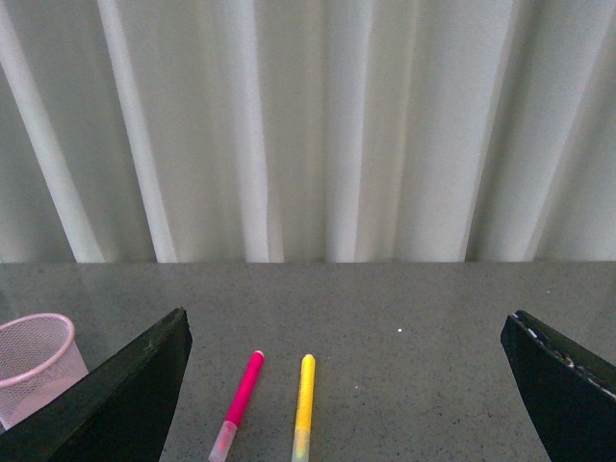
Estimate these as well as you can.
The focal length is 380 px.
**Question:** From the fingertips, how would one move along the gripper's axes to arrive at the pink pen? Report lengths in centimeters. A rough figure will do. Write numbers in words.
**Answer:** Nine centimetres left; twenty-eight centimetres down; thirteen centimetres forward

